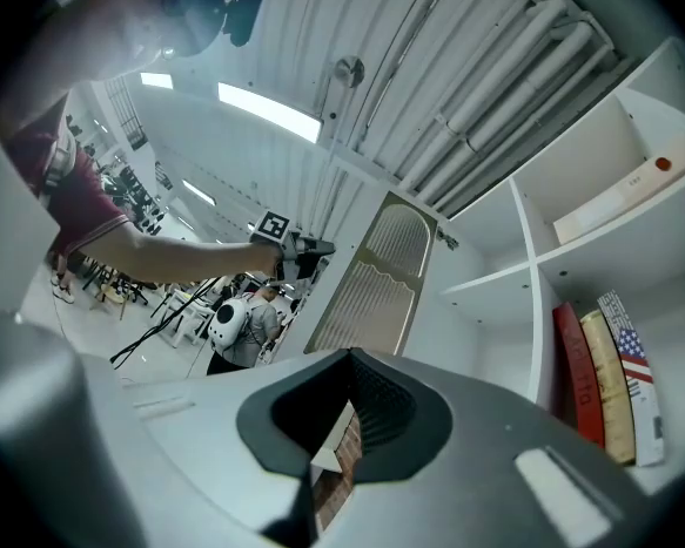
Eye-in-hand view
Which one is less deep in the scene, the surface at [326, 181] or the surface at [216, 214]? Return JSON.
Answer:
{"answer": "surface at [326, 181]"}
Next, the distance between the surface at [327, 215] and the surface at [362, 336]. Measure in m. Return JSON.
Answer:
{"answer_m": 2.42}
Depth reading at the surface at [362, 336], in m? Return JSON.
Answer:
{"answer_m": 0.38}
What is the distance between the camera and the surface at [344, 122], in m? Return JSON.
Answer:
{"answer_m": 1.27}
What's farther from the viewpoint: the surface at [377, 386] or the surface at [327, 215]? Return JSON.
Answer:
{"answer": "surface at [327, 215]"}
